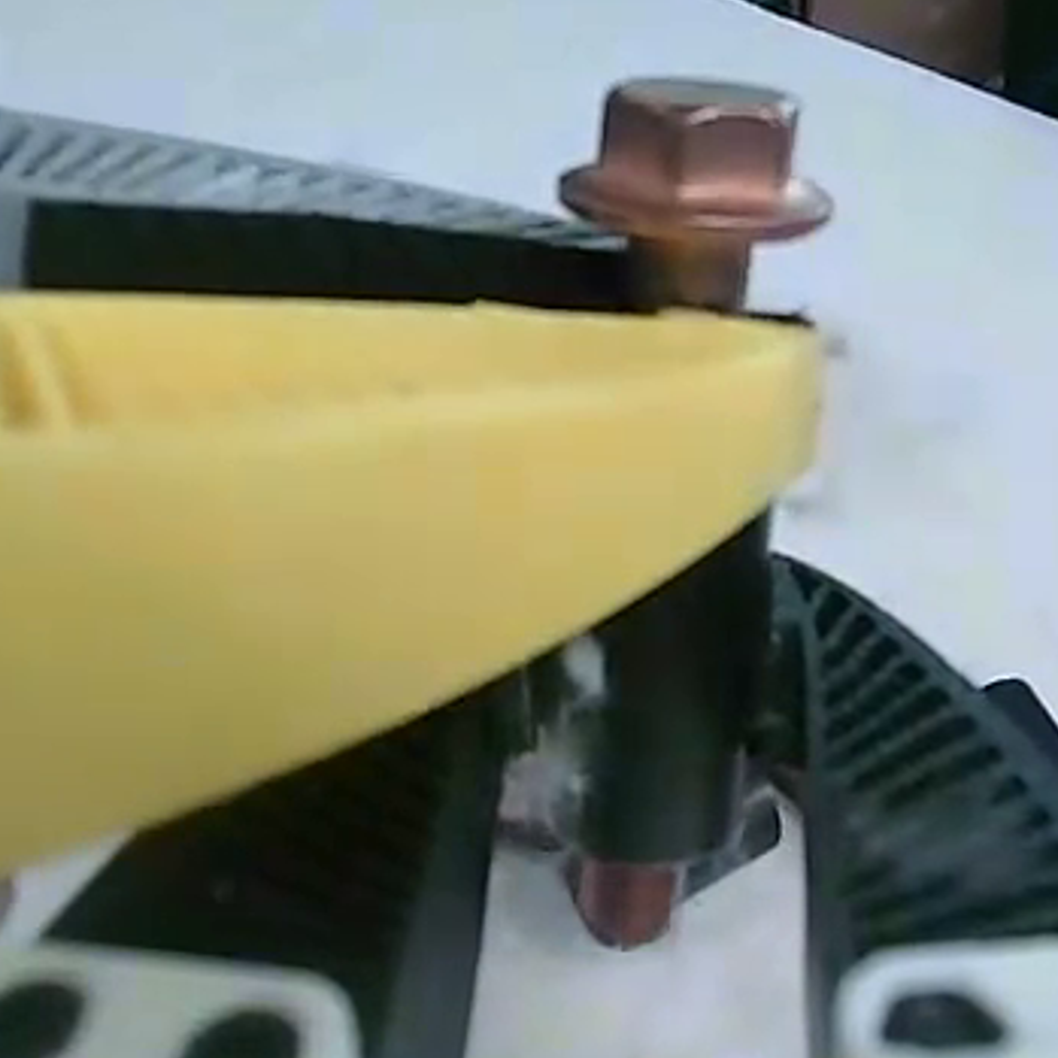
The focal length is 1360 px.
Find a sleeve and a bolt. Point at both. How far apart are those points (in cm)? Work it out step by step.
Sleeve: at (683, 629), depth: about 11.6 cm
Bolt: at (695, 165), depth: about 10.6 cm
Offset in the image plane: about 3.8 cm
Depth offset = 11.6 - 10.6 = 1.0 cm
Straight-line distance = sqrt(offset in the image plane^2 + depth offset^2) = sqrt(3.8^2 + 1.0^2) = 3.9 cm
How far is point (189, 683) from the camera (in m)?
0.071
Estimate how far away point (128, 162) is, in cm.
11.4
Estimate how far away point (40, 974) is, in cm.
7.3
